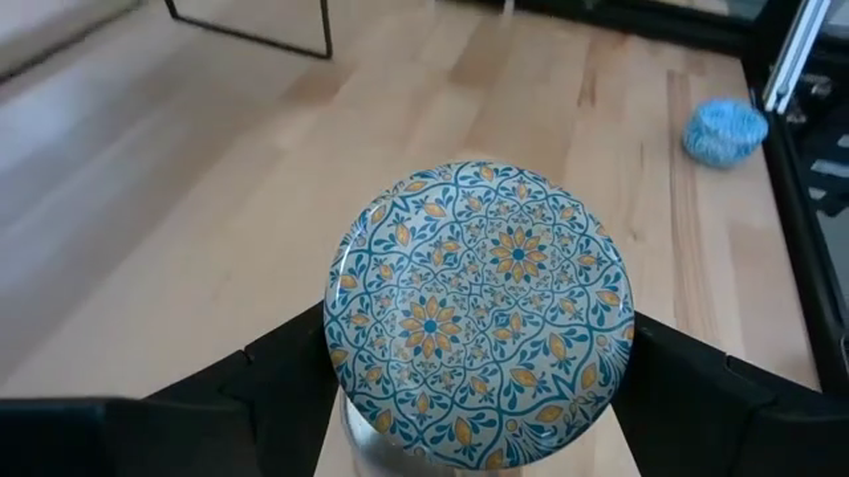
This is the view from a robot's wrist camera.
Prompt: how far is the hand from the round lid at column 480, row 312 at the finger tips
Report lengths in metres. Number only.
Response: 0.027

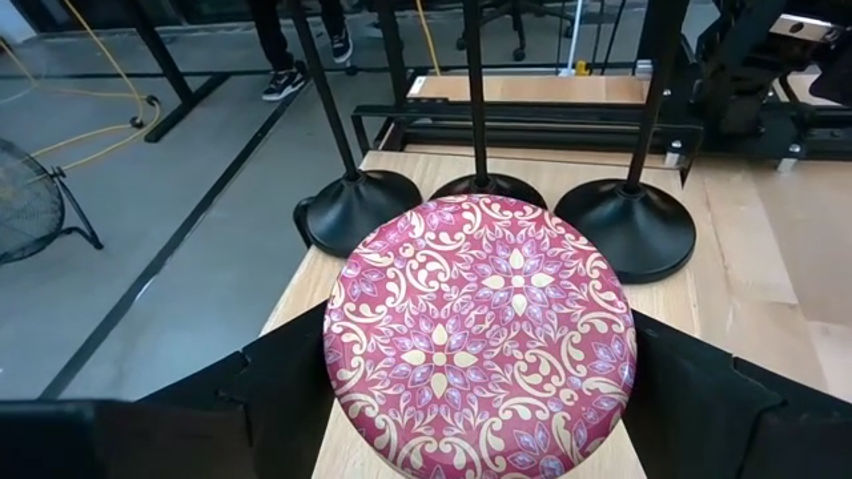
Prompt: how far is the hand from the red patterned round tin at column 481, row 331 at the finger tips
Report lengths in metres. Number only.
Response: 0.025

